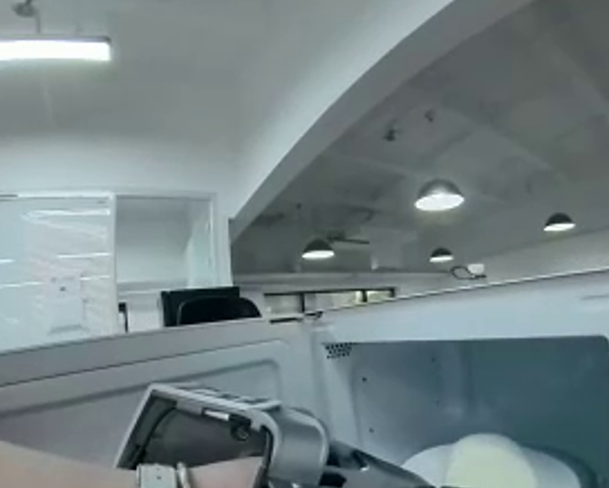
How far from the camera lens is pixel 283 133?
101.26 inches

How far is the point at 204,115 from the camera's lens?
146.63 inches

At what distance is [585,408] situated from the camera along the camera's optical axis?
28.0 centimetres

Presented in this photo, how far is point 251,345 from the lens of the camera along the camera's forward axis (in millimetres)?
320

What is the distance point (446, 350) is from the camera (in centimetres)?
44.9

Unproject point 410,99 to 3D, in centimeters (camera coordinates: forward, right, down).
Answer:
(359.3, 104.3, -161.1)

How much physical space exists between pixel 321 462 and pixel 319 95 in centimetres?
220.0

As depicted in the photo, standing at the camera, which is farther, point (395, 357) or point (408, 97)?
point (408, 97)

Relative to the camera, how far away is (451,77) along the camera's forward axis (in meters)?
3.327

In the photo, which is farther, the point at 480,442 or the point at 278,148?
the point at 278,148

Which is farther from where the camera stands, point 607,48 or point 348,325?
point 607,48

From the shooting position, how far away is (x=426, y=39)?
4.471 feet

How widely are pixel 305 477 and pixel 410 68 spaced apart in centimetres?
176.8

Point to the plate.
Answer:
[551,480]

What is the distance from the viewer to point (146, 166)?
348.4 cm

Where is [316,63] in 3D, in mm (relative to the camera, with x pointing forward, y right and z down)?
(2194, 20, -1139)

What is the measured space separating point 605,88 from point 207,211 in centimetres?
461.9

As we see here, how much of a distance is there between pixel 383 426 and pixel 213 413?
280 millimetres
